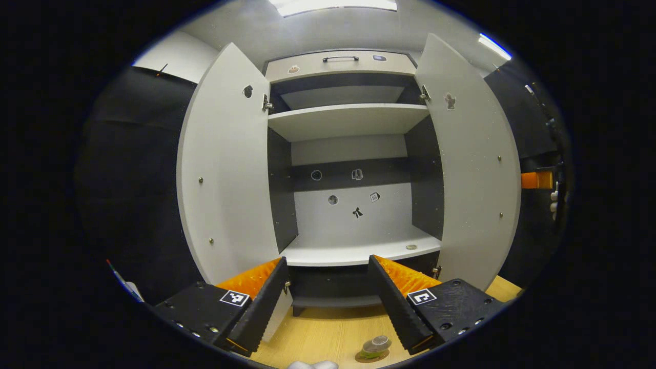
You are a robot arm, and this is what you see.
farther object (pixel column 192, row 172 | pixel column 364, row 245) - pixel column 364, row 245
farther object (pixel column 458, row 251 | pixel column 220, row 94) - pixel column 458, row 251
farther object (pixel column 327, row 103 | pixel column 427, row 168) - pixel column 327, row 103
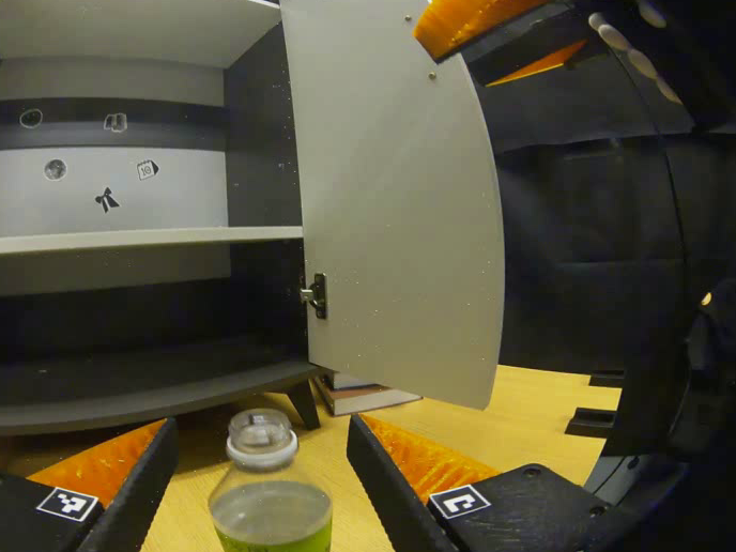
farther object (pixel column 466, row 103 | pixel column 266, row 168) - pixel column 266, row 168
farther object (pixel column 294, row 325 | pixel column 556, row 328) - pixel column 556, row 328
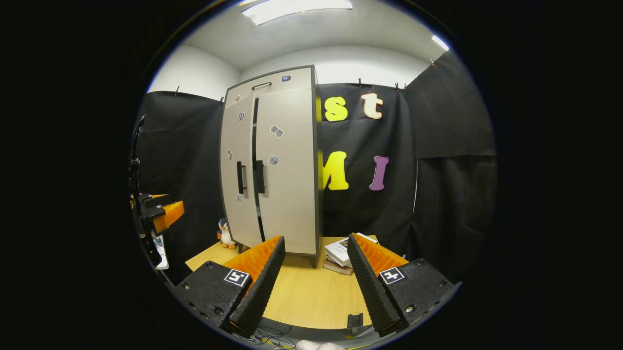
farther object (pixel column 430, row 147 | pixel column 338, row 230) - pixel column 338, row 230
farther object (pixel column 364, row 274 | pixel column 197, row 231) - pixel column 197, row 231
